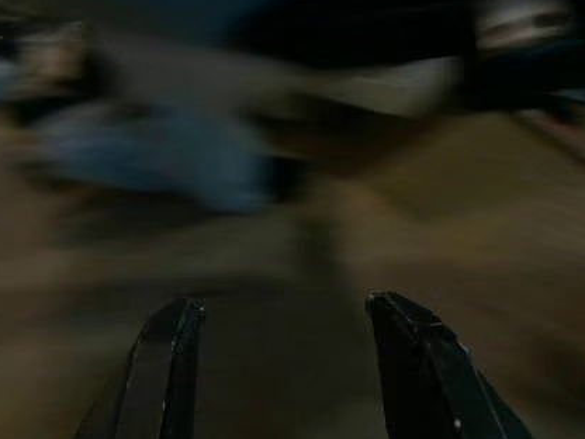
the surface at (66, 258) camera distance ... 9.2in
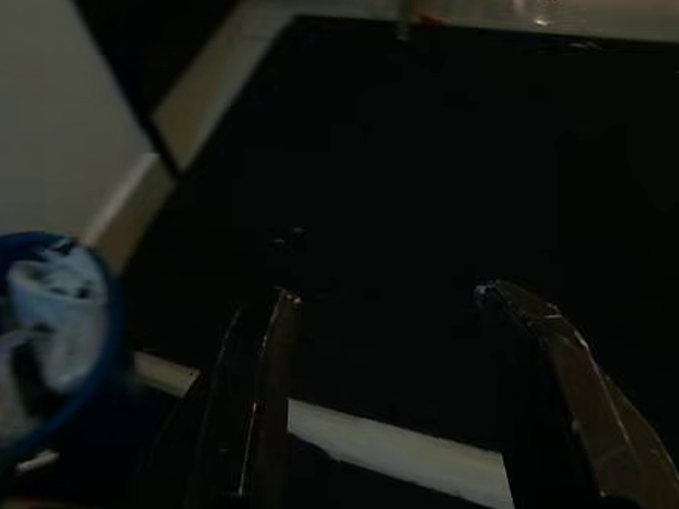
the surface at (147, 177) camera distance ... 44.3in
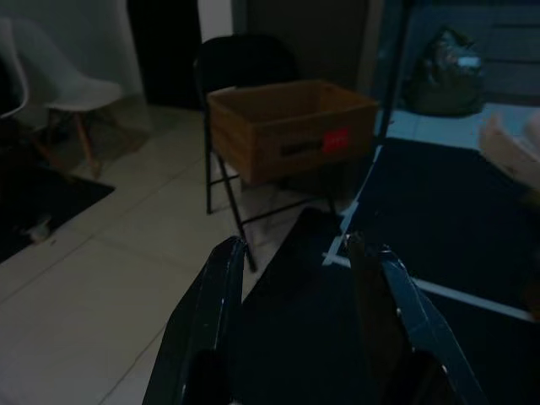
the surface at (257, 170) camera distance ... 36.8in
